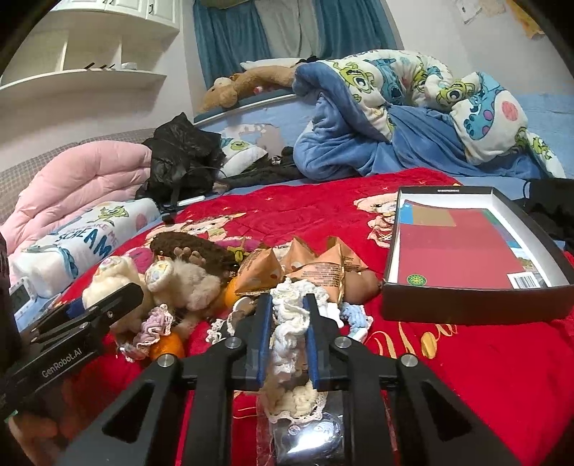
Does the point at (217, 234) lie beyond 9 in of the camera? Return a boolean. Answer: True
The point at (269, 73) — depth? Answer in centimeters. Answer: 102.5
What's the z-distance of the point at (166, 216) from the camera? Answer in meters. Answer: 0.630
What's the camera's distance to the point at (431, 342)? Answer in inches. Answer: 4.8
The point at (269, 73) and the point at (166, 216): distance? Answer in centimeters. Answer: 104.0
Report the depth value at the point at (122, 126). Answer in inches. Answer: 43.2
